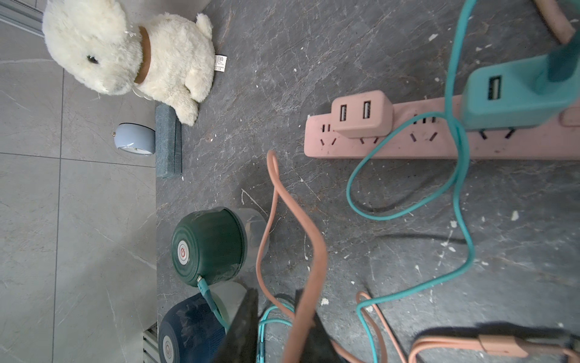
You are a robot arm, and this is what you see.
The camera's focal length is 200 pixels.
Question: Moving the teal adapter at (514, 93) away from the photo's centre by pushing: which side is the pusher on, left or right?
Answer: Left

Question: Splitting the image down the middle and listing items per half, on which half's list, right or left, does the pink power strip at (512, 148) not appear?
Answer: Left

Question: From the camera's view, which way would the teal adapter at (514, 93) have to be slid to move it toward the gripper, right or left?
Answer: Left

